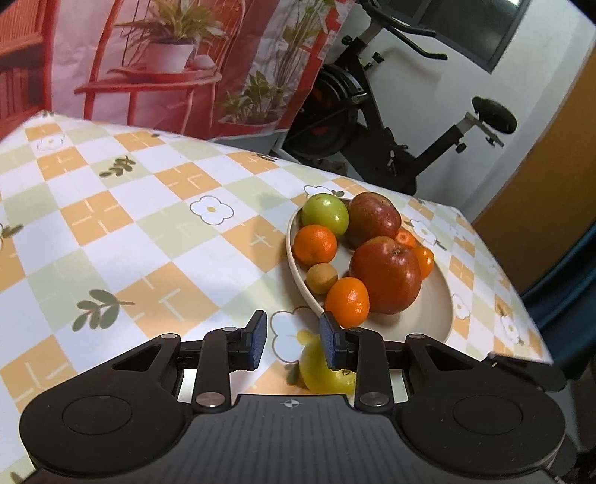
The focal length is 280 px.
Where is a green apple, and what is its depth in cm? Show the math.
Position in the image: (323, 209)
Edges: (304, 205), (348, 220)
Size in pixels = √((348 − 304)² + (220 − 205)²) = 46 px
True size ≈ 4.5 cm
Distance from the camera = focal length × true size ÷ size in pixels = 280 × 4.5 ÷ 46 = 27.4 cm
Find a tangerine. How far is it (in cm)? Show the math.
Position in the image: (346, 301)
Edges: (333, 285), (365, 319)
Size in pixels = √((365 − 333)² + (319 − 285)²) = 47 px
True size ≈ 3.7 cm
Distance from the camera = focal length × true size ÷ size in pixels = 280 × 3.7 ÷ 47 = 22.0 cm
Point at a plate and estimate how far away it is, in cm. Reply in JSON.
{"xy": [429, 316], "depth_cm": 26.4}
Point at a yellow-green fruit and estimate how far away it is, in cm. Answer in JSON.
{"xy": [319, 378], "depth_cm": 15.5}
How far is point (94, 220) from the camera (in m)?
0.195
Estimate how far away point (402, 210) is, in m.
0.434
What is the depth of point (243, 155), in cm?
35.8
